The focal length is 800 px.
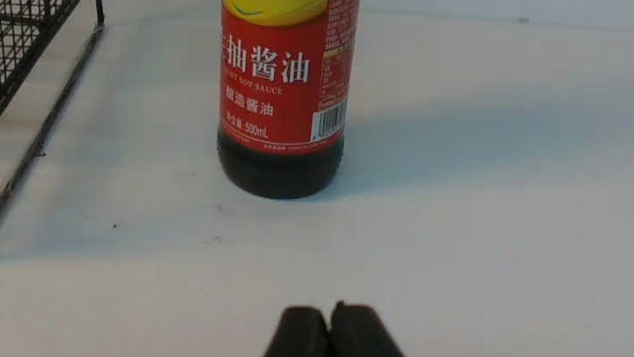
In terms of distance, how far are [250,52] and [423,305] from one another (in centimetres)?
12.8

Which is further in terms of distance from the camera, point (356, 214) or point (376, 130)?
point (376, 130)

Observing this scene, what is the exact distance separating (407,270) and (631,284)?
99 mm

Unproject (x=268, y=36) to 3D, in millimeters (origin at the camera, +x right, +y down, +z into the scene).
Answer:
(-20, -58, 324)

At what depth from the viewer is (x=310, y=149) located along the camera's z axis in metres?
0.36

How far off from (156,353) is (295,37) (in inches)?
5.31

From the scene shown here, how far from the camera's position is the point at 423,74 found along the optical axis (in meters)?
0.50

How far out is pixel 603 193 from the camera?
411 mm

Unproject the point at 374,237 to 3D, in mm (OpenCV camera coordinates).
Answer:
(26, 27, 367)

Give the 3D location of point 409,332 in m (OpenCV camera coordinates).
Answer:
(0.037, 0.062, 0.321)

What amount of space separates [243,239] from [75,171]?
0.10 metres

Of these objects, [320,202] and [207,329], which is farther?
[320,202]

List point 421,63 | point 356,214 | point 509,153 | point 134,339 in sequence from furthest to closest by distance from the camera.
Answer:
1. point 421,63
2. point 509,153
3. point 356,214
4. point 134,339

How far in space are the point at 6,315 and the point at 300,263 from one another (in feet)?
0.40

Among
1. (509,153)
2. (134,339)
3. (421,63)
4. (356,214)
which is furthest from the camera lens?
(421,63)

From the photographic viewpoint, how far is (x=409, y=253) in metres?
0.36

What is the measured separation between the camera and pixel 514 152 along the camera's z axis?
1.422ft

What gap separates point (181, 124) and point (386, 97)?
122mm

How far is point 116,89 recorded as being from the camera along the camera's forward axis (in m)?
0.46

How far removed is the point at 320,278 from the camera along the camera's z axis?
34.2 centimetres

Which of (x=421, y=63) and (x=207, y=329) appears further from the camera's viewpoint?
(x=421, y=63)

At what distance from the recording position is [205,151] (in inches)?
16.23

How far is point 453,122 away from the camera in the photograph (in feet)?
1.49
